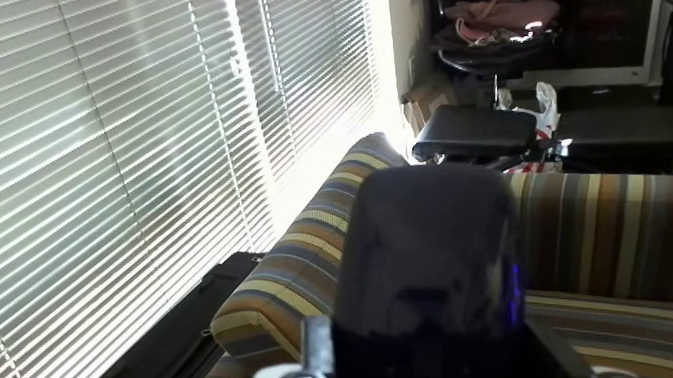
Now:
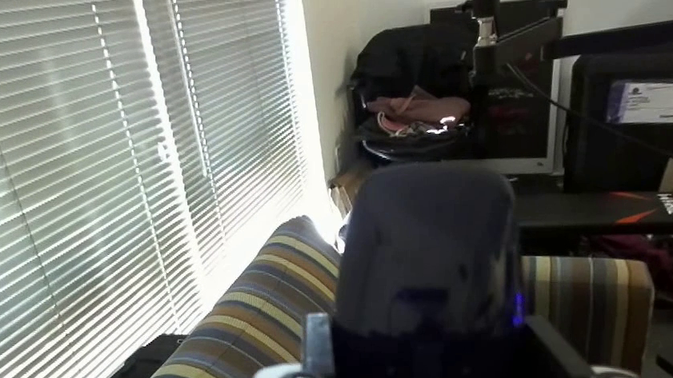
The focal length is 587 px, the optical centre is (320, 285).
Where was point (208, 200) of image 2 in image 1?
[280, 117]
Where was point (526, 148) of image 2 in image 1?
[620, 55]
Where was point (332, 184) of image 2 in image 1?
[405, 99]
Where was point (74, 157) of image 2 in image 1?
[149, 73]
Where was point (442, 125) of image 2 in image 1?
[528, 31]
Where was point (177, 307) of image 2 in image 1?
[251, 225]
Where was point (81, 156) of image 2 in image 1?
[156, 72]
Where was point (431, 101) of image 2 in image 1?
[516, 5]
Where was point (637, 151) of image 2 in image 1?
out of view
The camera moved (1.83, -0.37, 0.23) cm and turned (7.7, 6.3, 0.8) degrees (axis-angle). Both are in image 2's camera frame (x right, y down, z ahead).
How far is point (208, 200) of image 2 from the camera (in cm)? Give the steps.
Same point in image 1: (280, 117)
Lens distortion: small
Without the rotation = (280, 117) rotated by (-7.7, -6.3, -0.8) degrees = (215, 199)
Disparity in x = 215 - 208 = 7 px, too small to triangulate
Estimated depth: about 170.5 cm
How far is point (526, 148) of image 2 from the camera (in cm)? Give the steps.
Same point in image 1: (620, 55)
Lens distortion: small
Without the rotation = (620, 55) rotated by (-7.7, -6.3, -0.8) degrees = (530, 147)
Disparity in x = 530 - 526 = 4 px, too small to triangulate
Estimated depth: about 289.2 cm
